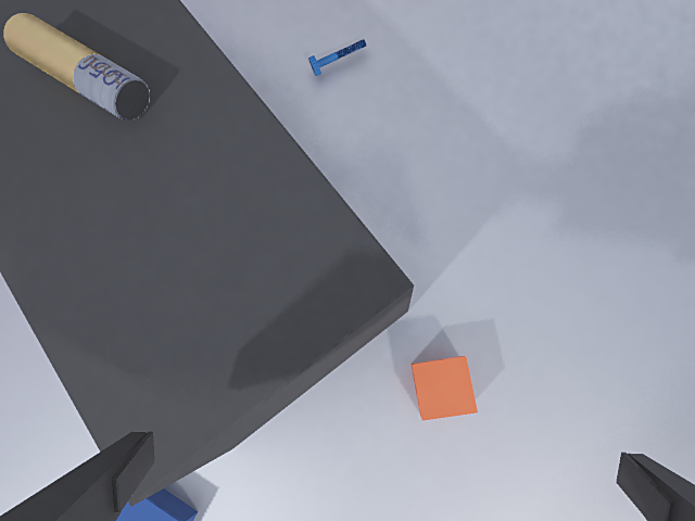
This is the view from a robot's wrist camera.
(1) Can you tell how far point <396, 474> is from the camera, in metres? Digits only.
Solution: 0.195
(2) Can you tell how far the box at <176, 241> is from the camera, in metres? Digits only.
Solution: 0.140
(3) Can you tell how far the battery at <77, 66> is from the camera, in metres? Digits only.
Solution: 0.141
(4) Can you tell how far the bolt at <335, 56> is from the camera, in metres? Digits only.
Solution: 0.234
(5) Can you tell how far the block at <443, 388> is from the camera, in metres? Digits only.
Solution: 0.180
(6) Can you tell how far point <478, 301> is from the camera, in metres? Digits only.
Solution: 0.207
